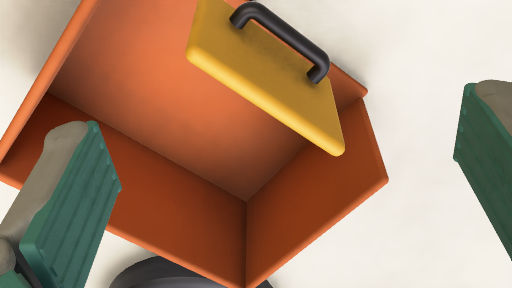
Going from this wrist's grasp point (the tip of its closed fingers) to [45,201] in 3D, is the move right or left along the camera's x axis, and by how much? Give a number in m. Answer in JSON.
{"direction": "left", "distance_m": 0.053}

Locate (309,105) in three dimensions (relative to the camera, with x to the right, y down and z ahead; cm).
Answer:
(1.8, -1.3, 17.0)

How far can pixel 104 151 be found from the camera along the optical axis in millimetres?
134

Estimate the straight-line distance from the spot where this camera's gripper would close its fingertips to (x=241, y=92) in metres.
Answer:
0.024

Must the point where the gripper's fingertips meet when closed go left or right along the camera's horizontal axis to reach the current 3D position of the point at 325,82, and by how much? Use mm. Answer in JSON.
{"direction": "right", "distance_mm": 21}

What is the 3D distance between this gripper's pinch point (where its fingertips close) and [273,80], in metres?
0.033

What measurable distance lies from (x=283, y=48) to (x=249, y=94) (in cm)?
4.6

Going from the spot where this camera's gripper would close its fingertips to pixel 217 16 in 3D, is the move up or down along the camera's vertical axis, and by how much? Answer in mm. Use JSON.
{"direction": "up", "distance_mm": 42}

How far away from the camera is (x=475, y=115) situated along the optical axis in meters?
0.119

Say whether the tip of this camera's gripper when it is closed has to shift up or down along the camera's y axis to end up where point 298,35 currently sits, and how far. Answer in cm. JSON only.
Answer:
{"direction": "up", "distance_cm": 3.7}

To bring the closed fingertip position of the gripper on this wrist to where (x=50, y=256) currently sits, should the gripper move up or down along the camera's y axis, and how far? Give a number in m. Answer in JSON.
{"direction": "down", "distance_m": 0.026}

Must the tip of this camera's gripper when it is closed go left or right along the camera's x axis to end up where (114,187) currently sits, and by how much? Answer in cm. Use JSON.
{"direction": "left", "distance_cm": 4.7}

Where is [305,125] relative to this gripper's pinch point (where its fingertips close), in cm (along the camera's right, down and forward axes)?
(1.0, -0.4, 2.4)

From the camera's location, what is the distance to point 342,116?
24.4cm

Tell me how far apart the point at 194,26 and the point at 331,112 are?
58mm

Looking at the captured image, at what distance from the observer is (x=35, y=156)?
8.25 inches

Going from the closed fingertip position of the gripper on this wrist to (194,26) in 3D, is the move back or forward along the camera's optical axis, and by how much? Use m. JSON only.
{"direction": "forward", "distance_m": 0.019}

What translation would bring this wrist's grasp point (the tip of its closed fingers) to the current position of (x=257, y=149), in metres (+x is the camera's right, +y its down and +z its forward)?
(-0.006, 0.005, 0.127)

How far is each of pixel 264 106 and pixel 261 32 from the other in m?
0.044

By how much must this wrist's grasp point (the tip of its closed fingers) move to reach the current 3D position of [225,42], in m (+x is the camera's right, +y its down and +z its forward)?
(-0.016, -0.031, 0.022)
